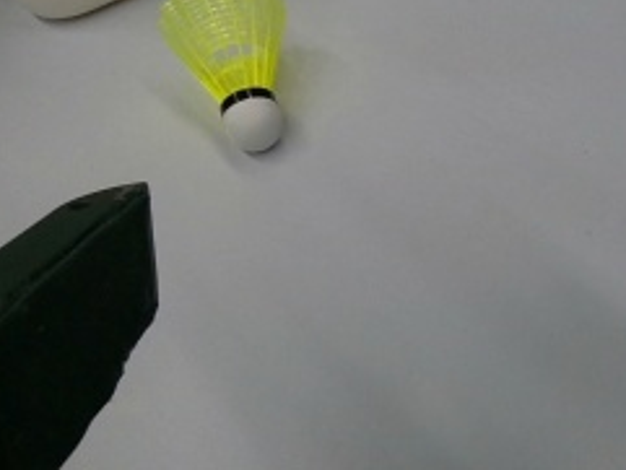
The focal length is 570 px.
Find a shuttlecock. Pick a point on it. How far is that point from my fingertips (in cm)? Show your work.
Where the fingertips would meet: at (417, 191), depth ≈ 11.2 cm
Shuttlecock: at (222, 11), depth ≈ 26.4 cm
Ahead = object depth − fingertip depth = 26.4 − 11.2 = 15.2 cm
Right of the fingertips ≈ -8.0 cm
Down from the fingertips ≈ -7.5 cm
Distance = √(ahead² + right² + down²) = √(15.2² + (-8.0)² + (-7.5)²) = 18.7 cm
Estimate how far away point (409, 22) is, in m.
0.331
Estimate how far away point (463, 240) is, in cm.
22.3
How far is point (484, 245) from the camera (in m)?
0.221
